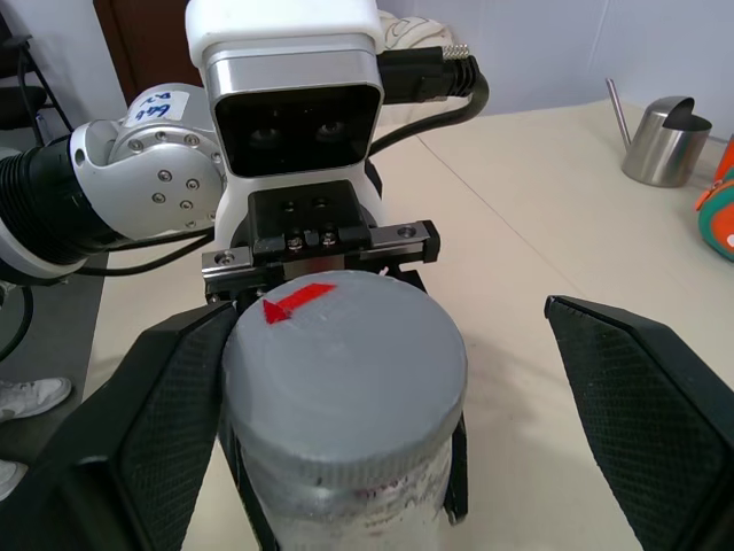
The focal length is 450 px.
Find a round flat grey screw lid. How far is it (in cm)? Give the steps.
Position in the image: (345, 367)
Edge pixels: (225, 379), (466, 379)
Size in the image = 466 - 225 = 241 px
Physical size ~ 4.6 cm
Distance from the camera = focal length * physical size / size in the image = 450 * 4.6 / 241 = 8.6 cm
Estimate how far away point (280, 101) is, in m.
0.11
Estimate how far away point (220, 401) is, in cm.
8.8
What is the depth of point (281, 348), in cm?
9.0
